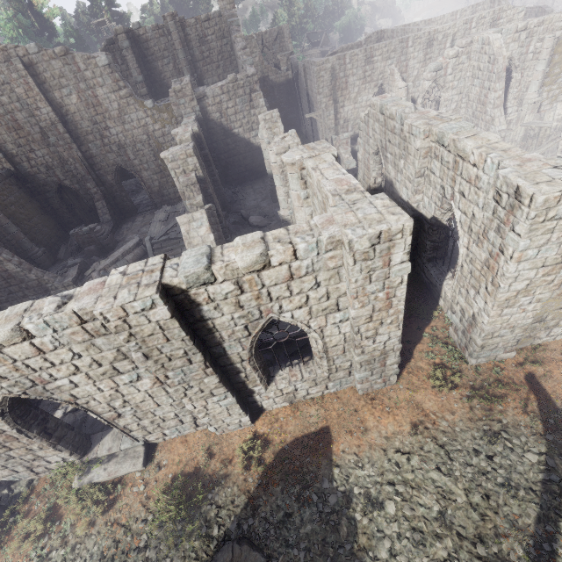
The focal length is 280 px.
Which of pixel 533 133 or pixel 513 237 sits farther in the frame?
pixel 533 133

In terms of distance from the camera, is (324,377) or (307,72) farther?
(307,72)

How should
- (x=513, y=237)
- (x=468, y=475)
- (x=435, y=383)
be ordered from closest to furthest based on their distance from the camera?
1. (x=513, y=237)
2. (x=468, y=475)
3. (x=435, y=383)

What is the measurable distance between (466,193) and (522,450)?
7.01 metres

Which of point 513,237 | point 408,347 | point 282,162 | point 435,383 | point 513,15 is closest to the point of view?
point 513,237

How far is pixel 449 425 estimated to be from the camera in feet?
26.7

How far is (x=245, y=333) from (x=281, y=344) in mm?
4456

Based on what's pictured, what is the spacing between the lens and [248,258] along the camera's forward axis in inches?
217

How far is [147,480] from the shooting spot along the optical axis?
8930mm

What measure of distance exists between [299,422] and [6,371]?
25.6 feet

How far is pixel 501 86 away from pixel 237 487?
2687 centimetres

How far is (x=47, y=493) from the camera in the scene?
9.36 m

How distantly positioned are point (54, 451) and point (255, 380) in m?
6.86

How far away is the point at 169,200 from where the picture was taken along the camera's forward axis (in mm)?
24438

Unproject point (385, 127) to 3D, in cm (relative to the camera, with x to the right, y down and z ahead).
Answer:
(471, -688, 1262)

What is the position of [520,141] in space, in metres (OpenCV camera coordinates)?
(15.20, -8.84, 17.84)

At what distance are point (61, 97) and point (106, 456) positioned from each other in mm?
22263

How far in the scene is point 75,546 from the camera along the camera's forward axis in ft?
26.3

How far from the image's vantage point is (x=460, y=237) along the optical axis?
28.7 feet

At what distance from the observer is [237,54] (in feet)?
71.7

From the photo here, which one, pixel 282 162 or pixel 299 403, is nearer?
pixel 299 403

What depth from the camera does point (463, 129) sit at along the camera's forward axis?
26.8 ft

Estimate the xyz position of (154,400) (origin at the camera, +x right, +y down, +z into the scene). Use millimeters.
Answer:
(-3676, 3472, 8141)
